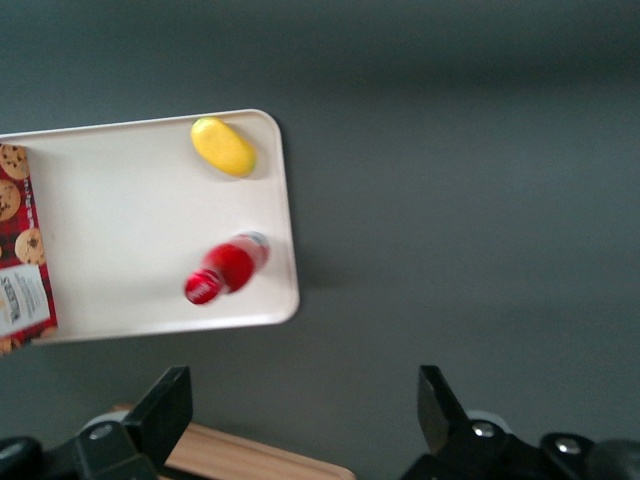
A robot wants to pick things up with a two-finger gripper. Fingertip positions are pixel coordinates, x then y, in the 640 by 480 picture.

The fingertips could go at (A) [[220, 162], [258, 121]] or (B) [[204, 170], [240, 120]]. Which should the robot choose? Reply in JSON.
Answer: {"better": "B", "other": "finger_hits_object"}

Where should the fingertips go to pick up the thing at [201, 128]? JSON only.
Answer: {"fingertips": [[208, 170], [244, 127]]}

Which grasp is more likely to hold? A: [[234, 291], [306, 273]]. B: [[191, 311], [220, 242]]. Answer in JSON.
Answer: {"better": "B", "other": "finger_hits_object"}

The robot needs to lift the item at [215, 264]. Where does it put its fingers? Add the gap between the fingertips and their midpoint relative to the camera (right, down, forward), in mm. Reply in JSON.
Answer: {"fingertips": [[216, 244], [226, 313]], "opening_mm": 66, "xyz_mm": [-96, 36, 358]}

